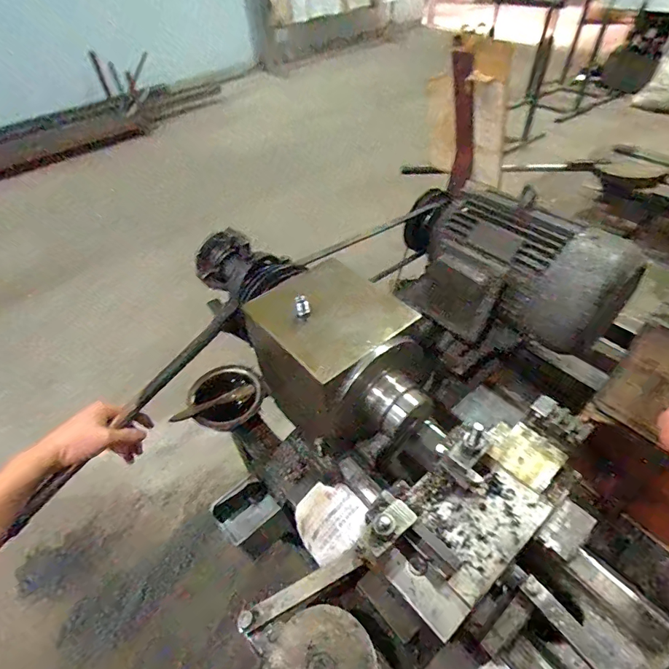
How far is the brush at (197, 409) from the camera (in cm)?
72.9
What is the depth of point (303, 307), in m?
0.49
